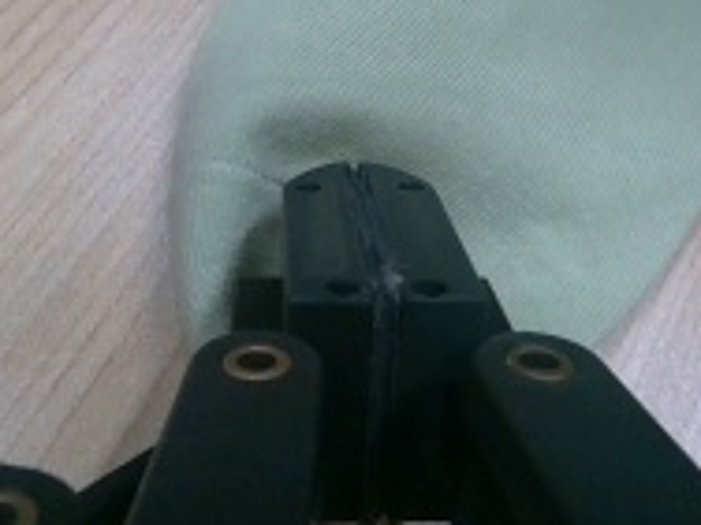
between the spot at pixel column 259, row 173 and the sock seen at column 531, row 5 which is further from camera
the sock seen at column 531, row 5
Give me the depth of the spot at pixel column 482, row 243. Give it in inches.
about 4.1in
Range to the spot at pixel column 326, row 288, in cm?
about 7.8cm
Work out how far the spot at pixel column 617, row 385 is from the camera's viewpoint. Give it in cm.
about 7.0cm
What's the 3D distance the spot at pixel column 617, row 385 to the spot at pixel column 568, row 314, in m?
about 0.032m
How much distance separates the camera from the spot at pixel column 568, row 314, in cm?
about 10.2cm
